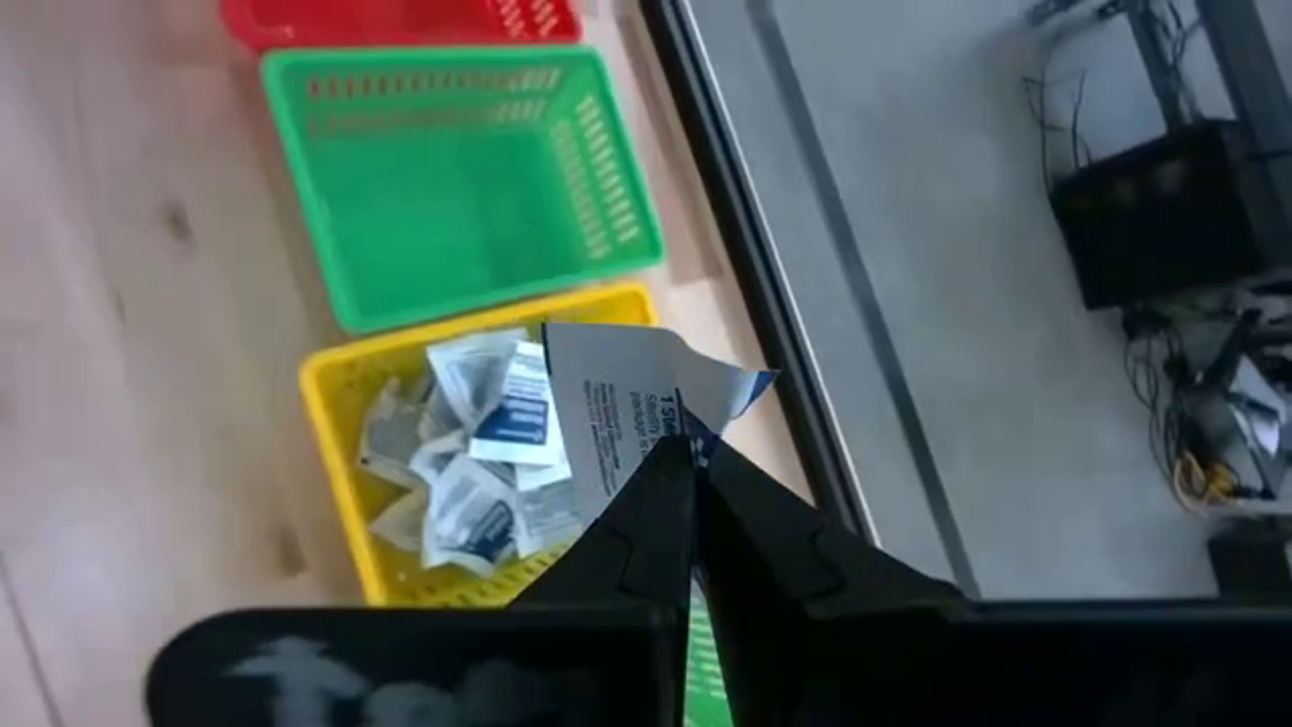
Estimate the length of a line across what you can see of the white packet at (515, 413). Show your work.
Physical size: about 5.0 cm
Edge pixels: (515, 344), (515, 463)
Size in pixels = 463 - 344 = 119 px
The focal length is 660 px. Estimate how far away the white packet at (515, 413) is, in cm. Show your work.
Depth = focal length * physical size / size in pixels = 660 * 5.0 / 119 = 27.7 cm
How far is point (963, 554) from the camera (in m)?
1.921
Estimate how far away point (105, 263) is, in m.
0.259
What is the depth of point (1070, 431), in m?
2.325
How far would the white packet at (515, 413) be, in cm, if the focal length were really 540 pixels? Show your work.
Depth = focal length * physical size / size in pixels = 540 * 5.0 / 119 = 22.7 cm
